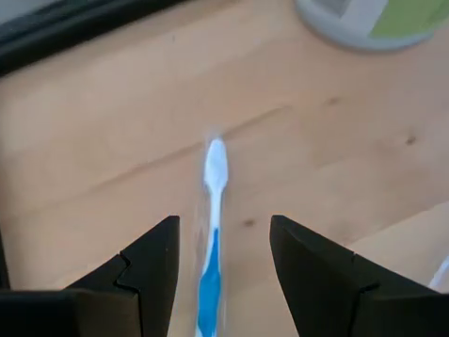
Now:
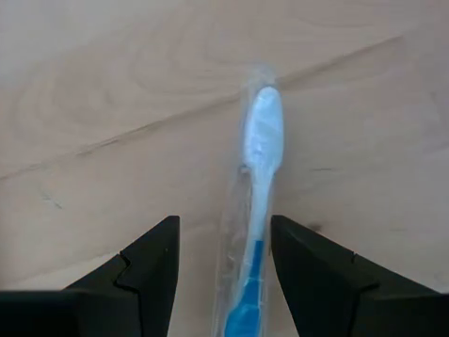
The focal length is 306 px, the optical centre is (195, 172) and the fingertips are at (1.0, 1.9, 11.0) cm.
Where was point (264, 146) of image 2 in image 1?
[215, 174]
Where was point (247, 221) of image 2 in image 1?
[208, 220]
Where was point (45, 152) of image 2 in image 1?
[66, 190]
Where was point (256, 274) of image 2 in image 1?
[216, 248]
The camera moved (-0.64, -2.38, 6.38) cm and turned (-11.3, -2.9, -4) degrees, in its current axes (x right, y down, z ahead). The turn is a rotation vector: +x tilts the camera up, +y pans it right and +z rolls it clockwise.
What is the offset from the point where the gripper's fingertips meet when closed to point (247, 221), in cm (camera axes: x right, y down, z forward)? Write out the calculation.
In image 1: (208, 220)
Lens distortion: small
Corrected for the turn = (208, 220) rotated by (11.3, 2.9, 4) degrees = (222, 161)
Parallax in y = 161 - 221 = -60 px
Pixels from centre = 161 - 172 = -11 px
Depth = (focal length * move down - pixels from centre * move ahead) / parallax = (306 * (-2.38) - (-11) * 6.38) / (-60) = (-728.28 - (-70.18)) / (-60) = -658.1 / (-60) = 11.0 cm
Right of the camera = (x - centre x) * depth / focal length = (247 - 195) * 11.0 / 306 = 1.9 cm
Down from the camera = (y - centre y) * depth / focal length = (221 - 172) * 11.0 / 306 = 1.8 cm
From the fingertips = (right, down, depth) - fingertips = (1.9, 1.8, 11.0) - (1.0, 1.9, 11.0) = (0.9, -0.1, 0.0) cm
Between the fingers? yes
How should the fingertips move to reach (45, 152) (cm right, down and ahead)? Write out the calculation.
In image 1: (66, 190)
Lens distortion: small
Corrected for the turn = (66, 190) rotated by (11.3, 2.9, 4) degrees = (84, 121)
Parallax in x = 84 - 45 = 39 px
Pixels from centre = 84 - 195 = -111 px
Depth = (focal length * move right - pixels from centre * move ahead) / parallax = (306 * (-0.64) - (-111) * 6.38) / 39 = (-195.84 - (-708.18)) / 39 = 512.34 / 39 = 13.1 cm
Right of the camera = (x - centre x) * depth / focal length = (45 - 195) * 13.1 / 306 = -6.4 cm
Down from the camera = (y - centre y) * depth / focal length = (152 - 172) * 13.1 / 306 = -0.9 cm
From the fingertips = (right, down, depth) - fingertips = (-6.4, -0.9, 13.1) - (1.0, 1.9, 11.0) = (-7.4, -2.8, 2.1) cm
Between the fingers? no
